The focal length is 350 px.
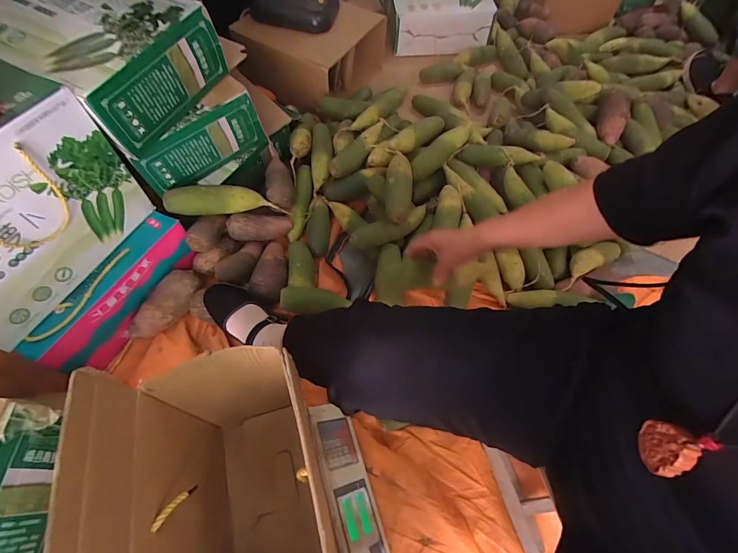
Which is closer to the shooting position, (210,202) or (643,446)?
(643,446)

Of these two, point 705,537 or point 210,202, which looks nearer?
point 705,537

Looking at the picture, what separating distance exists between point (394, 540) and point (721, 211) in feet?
2.051

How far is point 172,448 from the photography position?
0.384 metres

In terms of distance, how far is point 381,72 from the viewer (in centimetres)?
128.1

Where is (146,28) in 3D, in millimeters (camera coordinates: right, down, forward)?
(-379, -422, 597)

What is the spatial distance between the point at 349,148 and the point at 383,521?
30.87 inches

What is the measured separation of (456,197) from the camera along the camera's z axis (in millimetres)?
854

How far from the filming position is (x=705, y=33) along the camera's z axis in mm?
1433

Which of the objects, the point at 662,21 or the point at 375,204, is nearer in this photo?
the point at 375,204

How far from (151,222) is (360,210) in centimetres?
49.7

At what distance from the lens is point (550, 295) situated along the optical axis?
0.781m

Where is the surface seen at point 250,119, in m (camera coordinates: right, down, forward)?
(-0.264, -0.350, 0.782)

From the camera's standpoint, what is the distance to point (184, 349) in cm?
71.5

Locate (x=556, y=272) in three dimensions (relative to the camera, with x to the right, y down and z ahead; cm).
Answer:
(44.8, -1.0, 83.9)

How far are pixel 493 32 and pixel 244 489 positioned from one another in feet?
5.405

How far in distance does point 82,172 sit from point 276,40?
742 mm

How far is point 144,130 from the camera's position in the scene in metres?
0.630

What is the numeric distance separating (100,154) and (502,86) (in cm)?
126.7

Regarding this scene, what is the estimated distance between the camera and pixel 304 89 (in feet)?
3.643

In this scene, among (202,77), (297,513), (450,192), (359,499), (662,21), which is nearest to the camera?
(297,513)

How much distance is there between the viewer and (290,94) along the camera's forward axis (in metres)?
1.132

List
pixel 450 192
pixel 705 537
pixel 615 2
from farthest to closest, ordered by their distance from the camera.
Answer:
pixel 615 2, pixel 450 192, pixel 705 537
